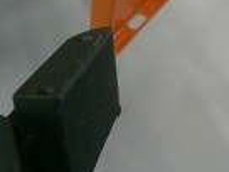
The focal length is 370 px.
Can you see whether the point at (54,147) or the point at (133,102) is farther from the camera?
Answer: point at (133,102)
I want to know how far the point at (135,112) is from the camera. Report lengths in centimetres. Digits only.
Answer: 26.3
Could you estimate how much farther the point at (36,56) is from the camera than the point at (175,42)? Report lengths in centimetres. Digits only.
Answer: 5.0
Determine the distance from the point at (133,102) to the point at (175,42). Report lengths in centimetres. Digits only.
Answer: 5.6
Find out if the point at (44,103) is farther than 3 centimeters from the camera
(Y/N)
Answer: Y.
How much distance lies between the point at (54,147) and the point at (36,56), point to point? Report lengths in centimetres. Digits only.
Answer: 25.8
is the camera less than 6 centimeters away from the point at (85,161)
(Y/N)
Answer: N.
